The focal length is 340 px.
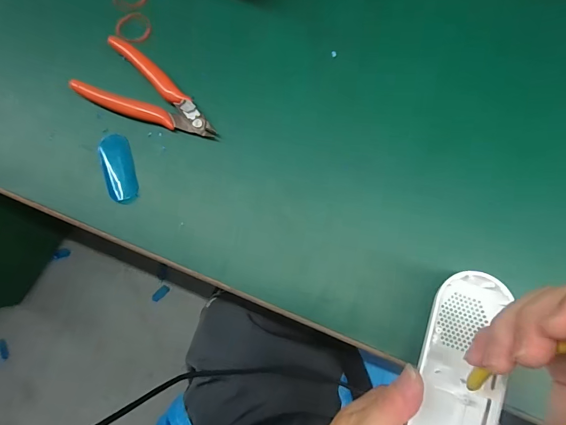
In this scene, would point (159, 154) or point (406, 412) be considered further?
point (159, 154)

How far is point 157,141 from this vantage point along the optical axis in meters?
0.274

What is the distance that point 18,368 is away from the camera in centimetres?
103.6

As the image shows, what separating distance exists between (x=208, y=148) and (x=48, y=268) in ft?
3.411

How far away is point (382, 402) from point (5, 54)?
434 mm

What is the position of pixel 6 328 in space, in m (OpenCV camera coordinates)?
(-0.830, 0.345, 1.018)

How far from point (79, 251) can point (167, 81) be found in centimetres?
96.4

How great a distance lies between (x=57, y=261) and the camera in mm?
1041

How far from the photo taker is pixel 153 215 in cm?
26.3

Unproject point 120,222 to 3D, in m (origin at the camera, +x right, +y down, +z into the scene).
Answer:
(-0.124, 0.007, 0.259)

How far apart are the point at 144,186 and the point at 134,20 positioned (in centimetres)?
14.7

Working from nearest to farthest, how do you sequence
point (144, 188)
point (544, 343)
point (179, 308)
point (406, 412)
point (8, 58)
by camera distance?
point (544, 343)
point (406, 412)
point (144, 188)
point (8, 58)
point (179, 308)

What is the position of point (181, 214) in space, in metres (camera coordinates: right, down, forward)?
(-0.079, 0.002, 0.263)

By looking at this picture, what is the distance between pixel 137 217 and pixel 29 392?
1160 mm

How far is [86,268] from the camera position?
1036 mm

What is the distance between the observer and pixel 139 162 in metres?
0.271

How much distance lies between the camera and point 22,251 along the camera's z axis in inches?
40.98

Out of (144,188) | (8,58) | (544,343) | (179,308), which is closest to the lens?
(544,343)

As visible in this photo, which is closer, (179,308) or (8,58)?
(8,58)

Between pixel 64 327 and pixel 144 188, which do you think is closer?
pixel 144 188

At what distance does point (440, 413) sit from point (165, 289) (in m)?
0.907

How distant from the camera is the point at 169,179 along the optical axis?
0.886ft

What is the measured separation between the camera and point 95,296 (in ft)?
3.376
